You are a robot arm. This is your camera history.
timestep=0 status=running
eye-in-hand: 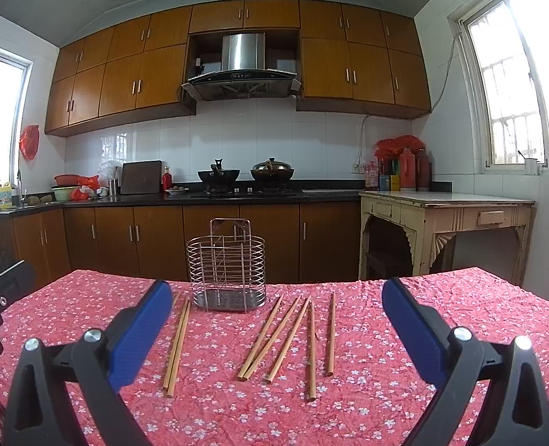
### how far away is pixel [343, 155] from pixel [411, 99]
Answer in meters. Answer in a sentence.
The direct distance between pixel [411, 99] and pixel [343, 155] works out to 0.77 m.

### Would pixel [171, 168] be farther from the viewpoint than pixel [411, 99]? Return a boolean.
true

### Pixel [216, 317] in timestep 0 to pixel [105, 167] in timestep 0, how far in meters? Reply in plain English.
Straight-line distance, pixel [216, 317] in timestep 0 to pixel [105, 167] in timestep 0: 2.20 m.

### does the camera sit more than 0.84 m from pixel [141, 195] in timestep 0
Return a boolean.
true

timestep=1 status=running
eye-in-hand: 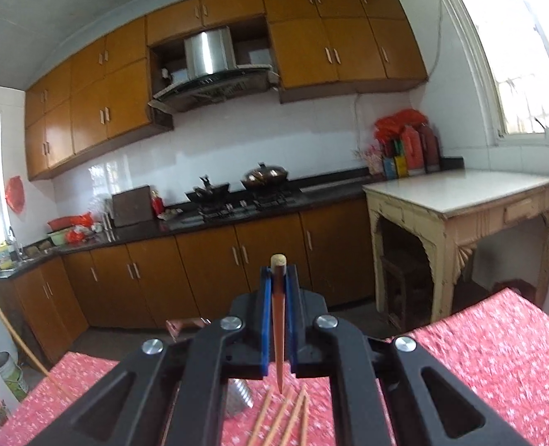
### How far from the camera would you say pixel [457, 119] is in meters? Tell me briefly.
The depth of pixel [457, 119] is 1.23 m.

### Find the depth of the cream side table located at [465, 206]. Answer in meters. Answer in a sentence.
The z-distance from the camera to the cream side table located at [465, 206] is 0.57 m.

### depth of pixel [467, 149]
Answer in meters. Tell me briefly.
The photo places pixel [467, 149] at a depth of 1.23 m.

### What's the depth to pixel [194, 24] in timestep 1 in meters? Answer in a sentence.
Judging by eye, pixel [194, 24] in timestep 1 is 1.30 m from the camera.

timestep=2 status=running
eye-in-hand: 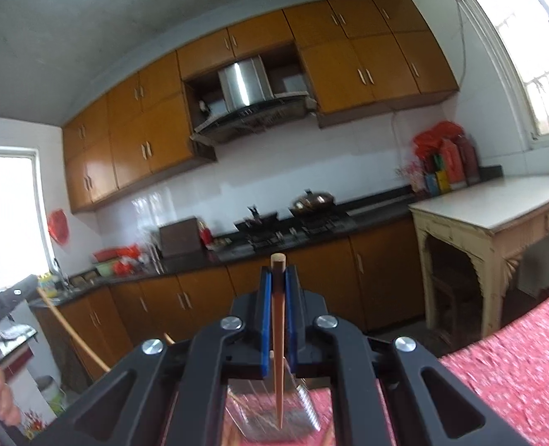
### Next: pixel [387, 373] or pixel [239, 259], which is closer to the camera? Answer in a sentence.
For pixel [387, 373] versus pixel [239, 259], closer to the camera is pixel [387, 373].

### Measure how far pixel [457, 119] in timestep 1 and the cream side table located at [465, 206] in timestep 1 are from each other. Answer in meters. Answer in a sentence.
In the real scene, pixel [457, 119] in timestep 1 and the cream side table located at [465, 206] in timestep 1 are separated by 1.11 m, point to point.

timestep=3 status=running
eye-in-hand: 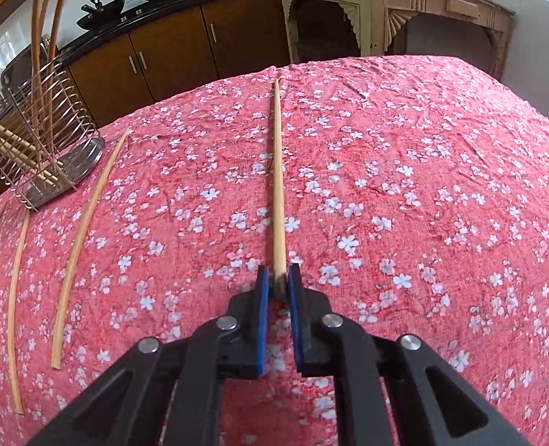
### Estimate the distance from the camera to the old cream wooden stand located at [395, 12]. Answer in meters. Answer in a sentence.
The scene depth at the old cream wooden stand located at [395, 12] is 0.42 m.

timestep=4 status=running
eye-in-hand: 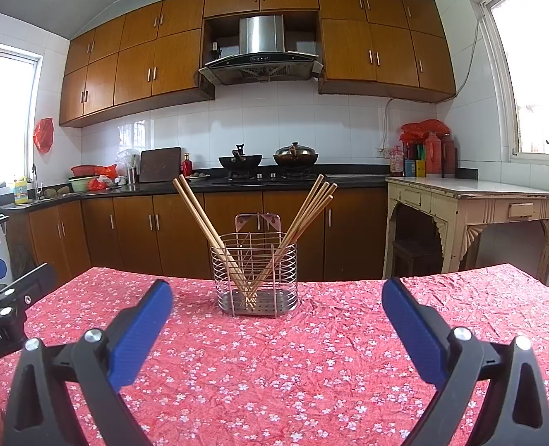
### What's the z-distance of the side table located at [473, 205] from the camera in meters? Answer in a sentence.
In camera coordinates, the side table located at [473, 205] has a depth of 0.67 m.

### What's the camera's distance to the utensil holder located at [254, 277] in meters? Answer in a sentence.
From the lens, the utensil holder located at [254, 277] is about 0.45 m away.

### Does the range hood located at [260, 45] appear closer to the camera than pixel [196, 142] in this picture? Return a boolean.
true

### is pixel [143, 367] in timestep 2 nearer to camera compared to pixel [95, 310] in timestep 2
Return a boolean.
true

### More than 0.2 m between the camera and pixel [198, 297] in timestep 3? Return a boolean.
false

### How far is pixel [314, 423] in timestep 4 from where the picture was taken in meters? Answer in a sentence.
Relative to the camera, pixel [314, 423] in timestep 4 sits at a depth of 0.20 m.

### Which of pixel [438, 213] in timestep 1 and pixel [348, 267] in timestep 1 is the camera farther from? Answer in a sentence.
Out of pixel [438, 213] in timestep 1 and pixel [348, 267] in timestep 1, the one further from the camera is pixel [348, 267] in timestep 1.

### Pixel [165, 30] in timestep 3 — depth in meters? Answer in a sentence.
Relative to the camera, pixel [165, 30] in timestep 3 sits at a depth of 0.85 m.

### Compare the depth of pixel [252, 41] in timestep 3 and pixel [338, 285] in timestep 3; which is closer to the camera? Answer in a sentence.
Comparing how far pixel [252, 41] in timestep 3 and pixel [338, 285] in timestep 3 are from the camera, the nearer is pixel [338, 285] in timestep 3.

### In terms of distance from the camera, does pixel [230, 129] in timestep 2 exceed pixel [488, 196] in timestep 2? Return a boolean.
true

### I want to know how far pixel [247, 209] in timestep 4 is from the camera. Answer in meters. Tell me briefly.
The scene depth at pixel [247, 209] in timestep 4 is 1.52 m.

